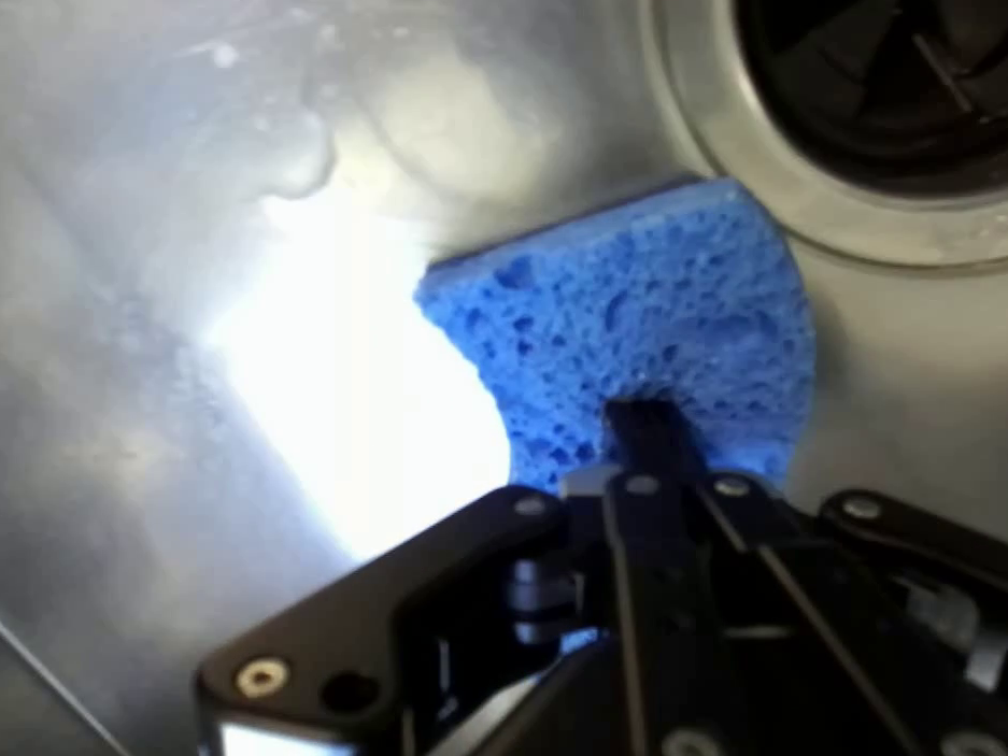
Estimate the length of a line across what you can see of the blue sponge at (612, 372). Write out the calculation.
Real size ≈ 6.5 cm
Edges: (498, 411), (808, 308)
Size in the image = √((808 - 498)² + (411 - 308)²) = 327 px
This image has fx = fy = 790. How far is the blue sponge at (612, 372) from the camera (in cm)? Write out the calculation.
Depth = focal length · real size / size in the image = 790 · 6.5 / 327 = 15.7 cm
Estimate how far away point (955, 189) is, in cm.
16.1
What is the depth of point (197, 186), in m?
0.17
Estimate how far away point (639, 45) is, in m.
0.15
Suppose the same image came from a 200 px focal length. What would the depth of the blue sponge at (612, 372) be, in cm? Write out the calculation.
Depth = focal length · real size / size in the image = 200 · 6.5 / 327 = 4.0 cm
